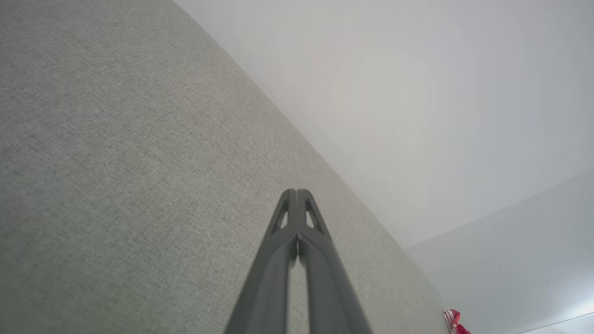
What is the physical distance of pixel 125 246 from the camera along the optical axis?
0.514ft

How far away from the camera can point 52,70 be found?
172 mm

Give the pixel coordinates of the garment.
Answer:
(458, 325)

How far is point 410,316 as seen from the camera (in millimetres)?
397

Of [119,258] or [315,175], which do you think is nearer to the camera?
[119,258]

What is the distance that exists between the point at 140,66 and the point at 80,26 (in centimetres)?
5.9

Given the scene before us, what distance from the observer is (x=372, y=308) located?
31.7cm

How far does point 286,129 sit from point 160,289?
0.309 meters

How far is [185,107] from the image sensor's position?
25.6 centimetres

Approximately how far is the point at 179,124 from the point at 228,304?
0.554 ft

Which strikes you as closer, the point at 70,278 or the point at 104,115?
the point at 70,278

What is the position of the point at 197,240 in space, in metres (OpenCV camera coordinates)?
(-0.078, 0.058, 0.193)

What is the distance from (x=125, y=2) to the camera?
288 mm

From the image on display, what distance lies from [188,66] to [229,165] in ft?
0.503

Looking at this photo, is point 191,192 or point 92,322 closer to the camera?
point 92,322

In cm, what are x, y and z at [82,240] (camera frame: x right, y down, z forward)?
(-12.8, 4.4, 14.2)

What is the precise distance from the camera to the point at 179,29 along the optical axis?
0.349m

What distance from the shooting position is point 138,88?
22.4 cm
